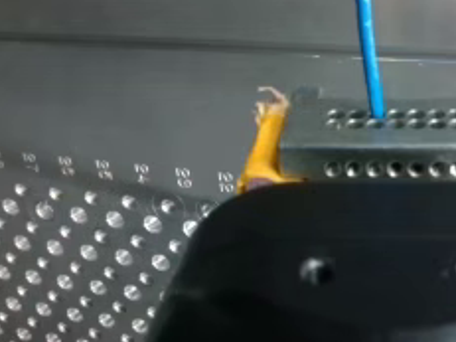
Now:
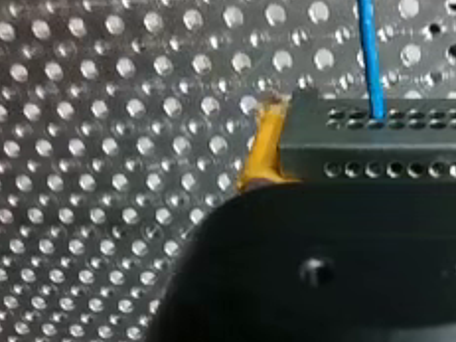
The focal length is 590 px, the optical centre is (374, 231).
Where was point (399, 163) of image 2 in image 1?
moved
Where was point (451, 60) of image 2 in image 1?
out of view
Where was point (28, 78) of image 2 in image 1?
out of view
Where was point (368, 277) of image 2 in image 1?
on the gripper
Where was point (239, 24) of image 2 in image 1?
out of view
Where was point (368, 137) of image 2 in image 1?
moved
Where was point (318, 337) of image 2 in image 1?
on the gripper
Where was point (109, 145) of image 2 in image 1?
out of view
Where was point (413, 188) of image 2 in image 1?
on the gripper
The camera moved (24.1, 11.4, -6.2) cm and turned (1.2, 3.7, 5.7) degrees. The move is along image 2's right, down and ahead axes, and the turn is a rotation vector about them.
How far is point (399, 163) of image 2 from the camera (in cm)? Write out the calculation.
Same point in image 1: it moved, so can't triangulate
Depth by eye ~ 12.0 cm
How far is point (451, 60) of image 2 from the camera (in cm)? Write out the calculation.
Same point in image 1: out of view, so can't triangulate
Depth by eye ~ 26.5 cm
